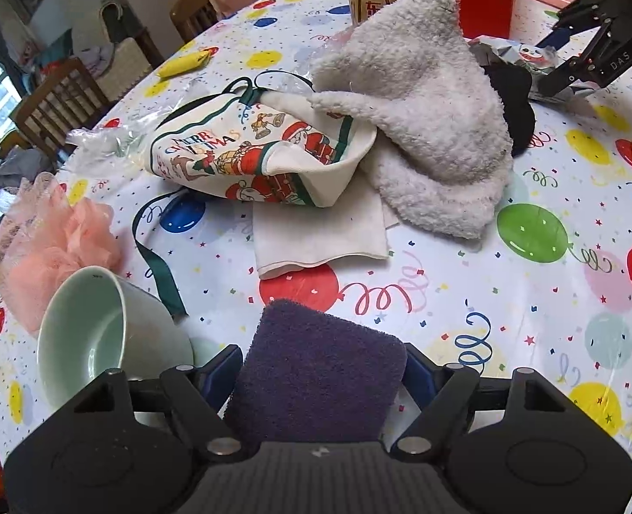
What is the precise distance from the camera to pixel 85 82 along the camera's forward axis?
1.118 metres

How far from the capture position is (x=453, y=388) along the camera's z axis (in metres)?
0.077

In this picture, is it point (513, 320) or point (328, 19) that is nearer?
point (513, 320)

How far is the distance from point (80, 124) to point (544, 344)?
1.846m

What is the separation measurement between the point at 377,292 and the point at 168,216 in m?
0.181

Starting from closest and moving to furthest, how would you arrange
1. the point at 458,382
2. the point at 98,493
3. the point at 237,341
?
the point at 98,493 → the point at 458,382 → the point at 237,341

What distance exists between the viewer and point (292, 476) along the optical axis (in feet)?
0.154

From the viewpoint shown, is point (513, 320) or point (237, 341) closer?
point (513, 320)

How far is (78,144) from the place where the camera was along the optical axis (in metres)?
0.305

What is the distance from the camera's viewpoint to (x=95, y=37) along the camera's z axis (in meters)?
1.214

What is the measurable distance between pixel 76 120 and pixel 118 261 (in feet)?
5.164

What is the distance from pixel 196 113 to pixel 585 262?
0.326 m

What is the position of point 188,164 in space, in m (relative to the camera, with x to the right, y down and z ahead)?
(-0.079, -0.057, 0.185)

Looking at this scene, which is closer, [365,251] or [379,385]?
[379,385]

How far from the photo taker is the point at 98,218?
20.5 cm

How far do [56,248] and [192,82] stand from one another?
0.956 feet

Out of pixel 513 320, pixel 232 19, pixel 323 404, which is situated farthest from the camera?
pixel 232 19

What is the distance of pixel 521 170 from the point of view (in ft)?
0.641

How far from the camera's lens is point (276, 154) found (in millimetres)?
169

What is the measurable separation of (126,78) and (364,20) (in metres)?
1.728

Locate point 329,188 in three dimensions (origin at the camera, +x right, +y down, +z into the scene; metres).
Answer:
(0.008, -0.040, 0.186)

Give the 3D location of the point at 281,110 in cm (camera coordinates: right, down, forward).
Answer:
(-2.7, -11.6, 23.9)

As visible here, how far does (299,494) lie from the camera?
43 millimetres
